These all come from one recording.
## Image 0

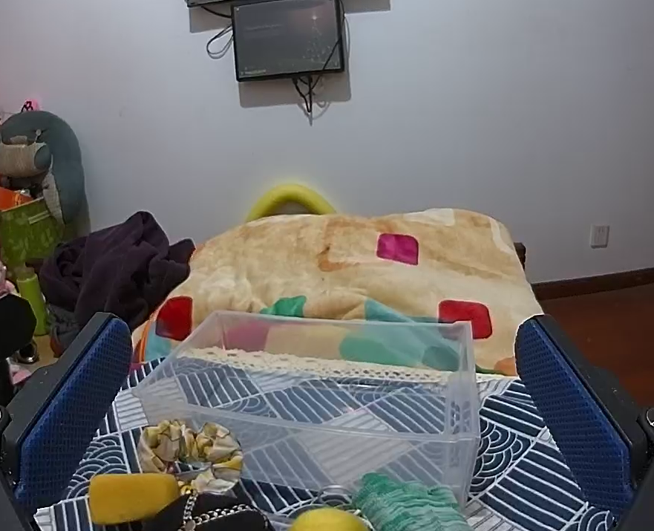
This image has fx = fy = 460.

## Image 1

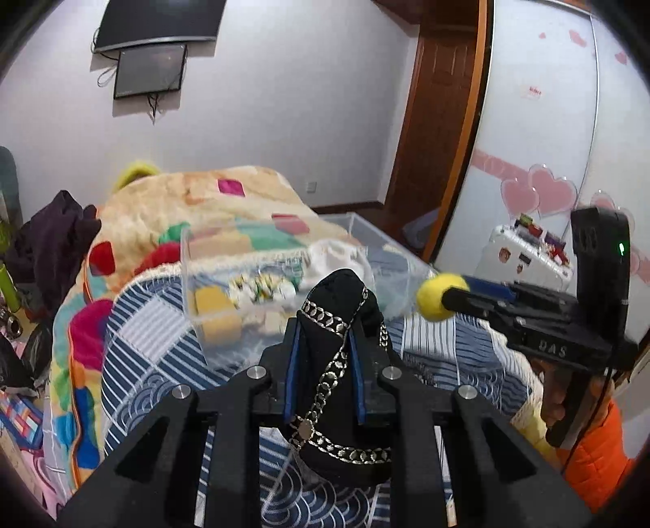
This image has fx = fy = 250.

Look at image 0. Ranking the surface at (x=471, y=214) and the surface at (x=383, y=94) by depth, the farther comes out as the surface at (x=383, y=94).
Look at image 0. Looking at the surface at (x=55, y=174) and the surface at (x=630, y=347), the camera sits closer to the surface at (x=630, y=347).
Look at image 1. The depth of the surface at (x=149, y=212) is 0.6 metres.
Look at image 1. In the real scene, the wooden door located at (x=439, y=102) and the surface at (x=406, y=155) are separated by 0.6 metres, point to point.
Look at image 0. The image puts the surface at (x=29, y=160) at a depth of 1.6 metres.
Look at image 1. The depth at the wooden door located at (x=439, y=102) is 1.6 metres.
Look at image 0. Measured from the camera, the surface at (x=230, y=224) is 1.8 metres away.
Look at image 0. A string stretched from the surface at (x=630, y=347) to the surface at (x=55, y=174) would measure 2.3 metres.
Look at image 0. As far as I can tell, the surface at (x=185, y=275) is 0.9 metres from the camera.
